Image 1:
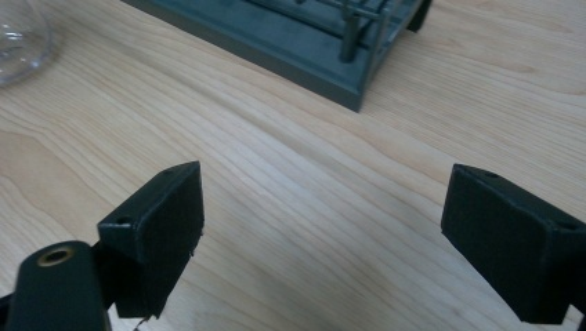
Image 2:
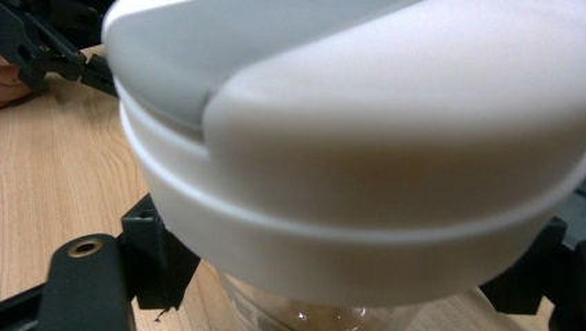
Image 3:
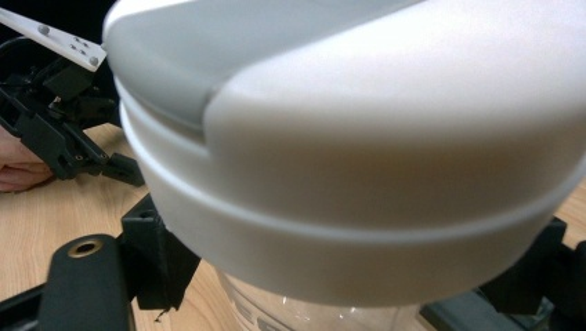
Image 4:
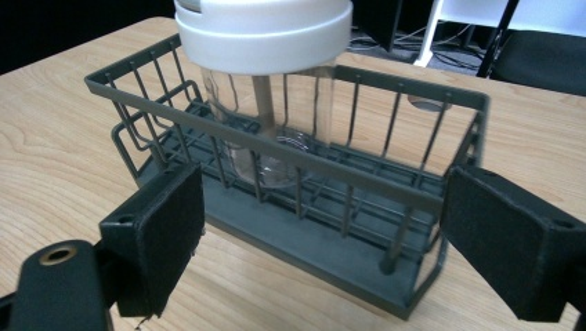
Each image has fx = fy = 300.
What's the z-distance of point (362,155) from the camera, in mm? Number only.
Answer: 226
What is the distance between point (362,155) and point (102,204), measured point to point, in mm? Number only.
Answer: 215
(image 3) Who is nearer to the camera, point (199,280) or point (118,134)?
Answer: point (199,280)
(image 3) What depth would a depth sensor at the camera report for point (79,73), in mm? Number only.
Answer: 252
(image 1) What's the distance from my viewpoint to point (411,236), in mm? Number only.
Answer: 133
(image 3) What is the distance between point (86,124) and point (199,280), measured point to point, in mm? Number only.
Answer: 210
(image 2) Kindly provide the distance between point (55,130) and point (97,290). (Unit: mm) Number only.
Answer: 228
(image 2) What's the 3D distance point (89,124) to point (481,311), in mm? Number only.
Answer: 271
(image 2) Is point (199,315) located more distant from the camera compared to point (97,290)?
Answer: yes
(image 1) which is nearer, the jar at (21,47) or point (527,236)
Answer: point (527,236)
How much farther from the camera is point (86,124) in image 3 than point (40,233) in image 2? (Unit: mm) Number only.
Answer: 146
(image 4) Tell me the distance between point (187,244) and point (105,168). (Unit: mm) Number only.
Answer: 245
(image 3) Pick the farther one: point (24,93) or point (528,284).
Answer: point (24,93)
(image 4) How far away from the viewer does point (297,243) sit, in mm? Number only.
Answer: 200
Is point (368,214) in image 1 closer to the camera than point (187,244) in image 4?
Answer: no
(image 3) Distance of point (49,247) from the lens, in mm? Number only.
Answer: 241
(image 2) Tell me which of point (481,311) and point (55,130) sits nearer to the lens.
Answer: point (481,311)
